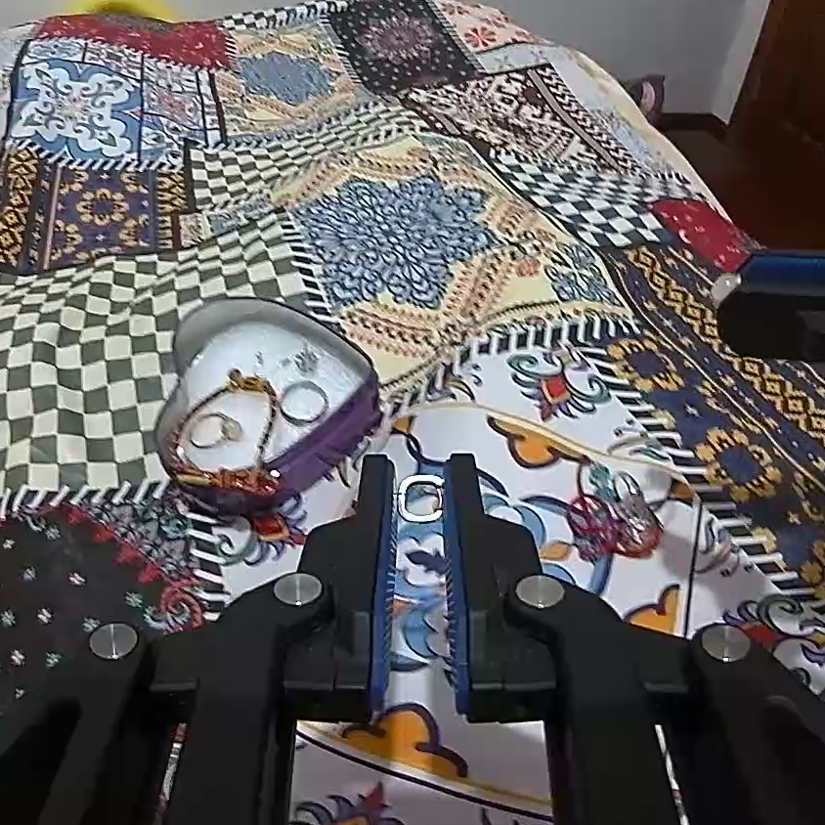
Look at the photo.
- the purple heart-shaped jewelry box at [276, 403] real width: 0.09 m
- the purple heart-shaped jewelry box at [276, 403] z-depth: 0.26 m
